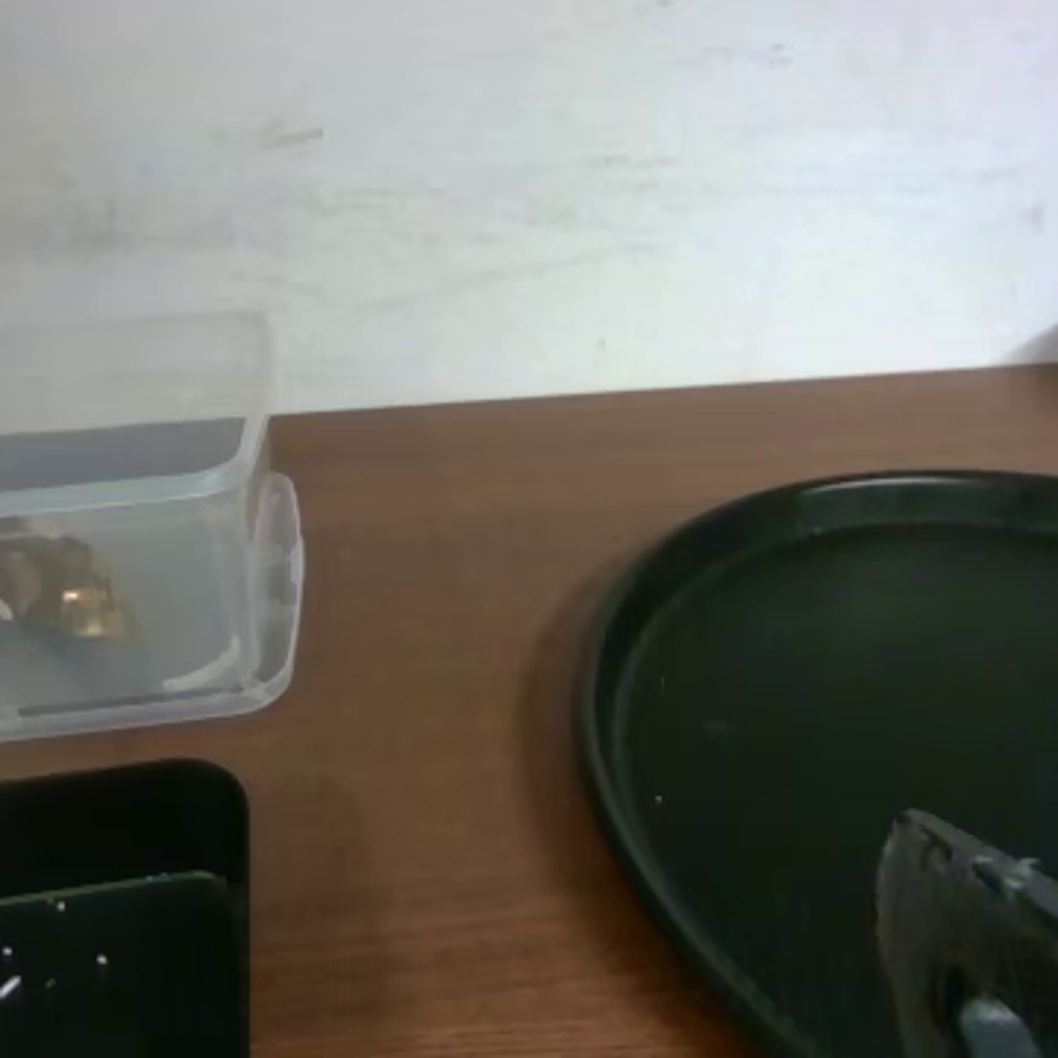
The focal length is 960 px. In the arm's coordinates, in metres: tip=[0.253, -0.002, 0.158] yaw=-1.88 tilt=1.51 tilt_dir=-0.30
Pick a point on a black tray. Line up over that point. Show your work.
Black tray: pixel (1035, 656)
Where the gripper would land: below the picture
Offset right in the picture ≈ 0.233 m
Offset up in the picture ≈ 0.234 m
Picture right, in the arm's axes = (cos(yaw), sin(yaw)) = (cos(-1.88), sin(-1.88)) = (-0.304, -0.953)
Picture up, in the arm's axes = (-sin(yaw), cos(yaw)) = (0.953, -0.304)
Move = offset right * picture right + offset up * picture up = 0.233 * (-0.304, -0.953) + 0.234 * (0.953, -0.304) = (0.152, -0.293) m
New position = tip + move = (0.253, -0.002) + (0.152, -0.293) = (0.405, -0.295) m
Distance to move = sqrt(0.152^2 + (-0.293)^2) = 0.330 m
Lined up before moving (within 0.02 m)? 0.330 >= 0.02, so no
